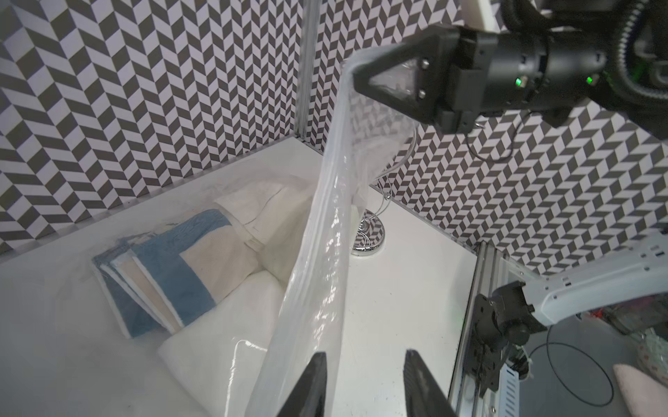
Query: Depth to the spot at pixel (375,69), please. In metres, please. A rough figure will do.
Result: 0.21 metres
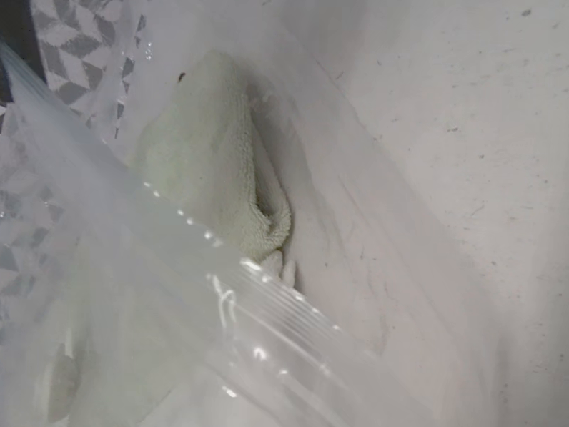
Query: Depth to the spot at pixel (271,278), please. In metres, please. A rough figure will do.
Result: 0.21 metres
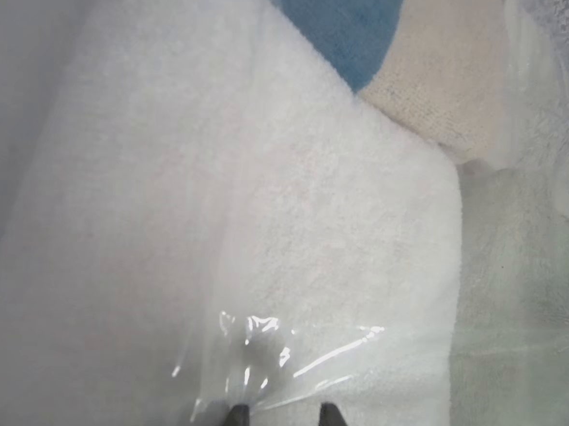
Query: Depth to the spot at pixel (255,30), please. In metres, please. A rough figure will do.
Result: 0.11 metres
